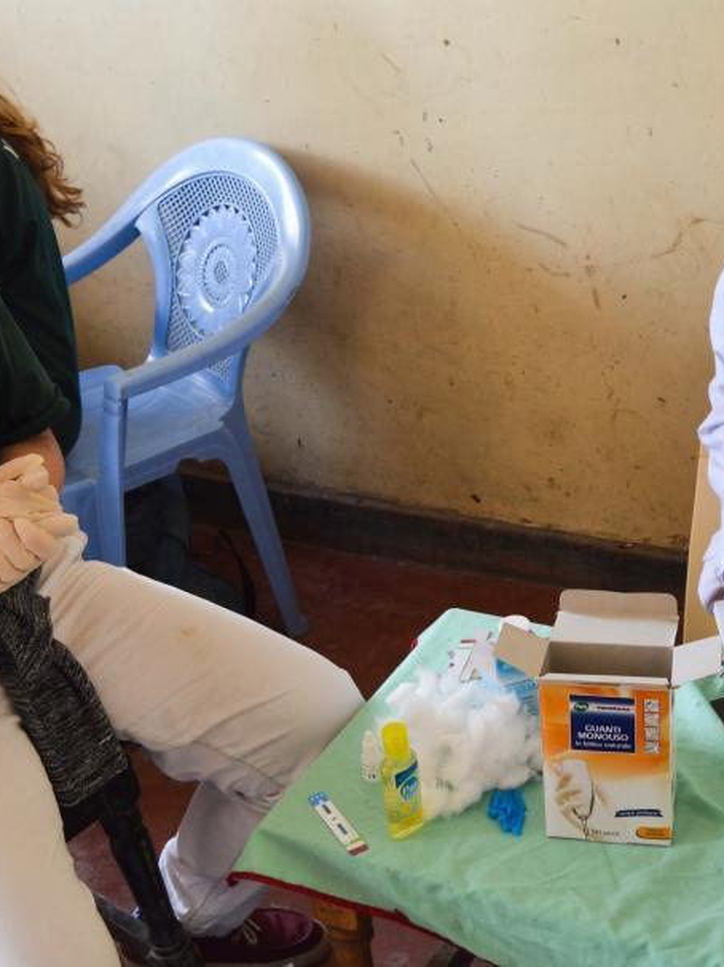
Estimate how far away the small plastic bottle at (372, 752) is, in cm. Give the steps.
Opposite edges: (373, 730), (370, 781)
True size: about 5.6 cm
Size in pixels = sqrt((373 - 370)^2 + (781 - 730)^2) = 51 px
Focal length: about 1340 px
Distance = focal length * true size / size in pixels = 1340 * 5.6 / 51 = 147.1 cm
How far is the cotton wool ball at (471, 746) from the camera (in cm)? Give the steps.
Opposite edges: (421, 673), (476, 803)
True size: about 14.9 cm
Size in pixels = sqrt((476 - 421)^2 + (803 - 673)^2) = 141 px
Distance = focal length * true size / size in pixels = 1340 * 14.9 / 141 = 141.6 cm
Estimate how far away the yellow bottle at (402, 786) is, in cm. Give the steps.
Opposite edges: (390, 720), (408, 836)
True size: about 12.1 cm
Size in pixels = sqrt((408 - 390)^2 + (836 - 720)^2) = 117 px
Distance = focal length * true size / size in pixels = 1340 * 12.1 / 117 = 138.6 cm
